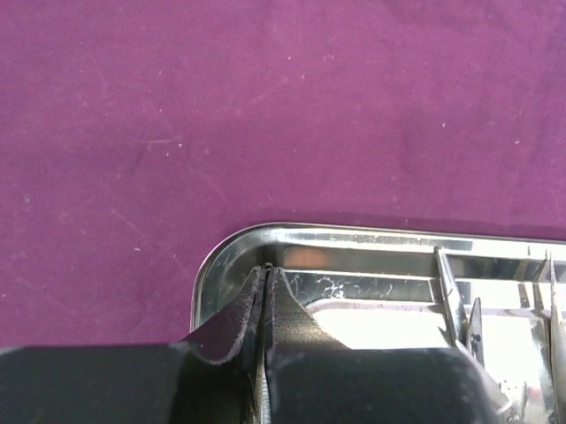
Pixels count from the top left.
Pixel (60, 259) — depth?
14.3 centimeters.
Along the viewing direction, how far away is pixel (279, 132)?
14.6 centimeters.
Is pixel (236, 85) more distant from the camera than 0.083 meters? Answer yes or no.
Yes.
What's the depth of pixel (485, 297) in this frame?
15.8 centimeters.
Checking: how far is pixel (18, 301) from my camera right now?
14.3 centimeters.
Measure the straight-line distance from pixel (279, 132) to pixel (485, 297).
12.1 centimeters.
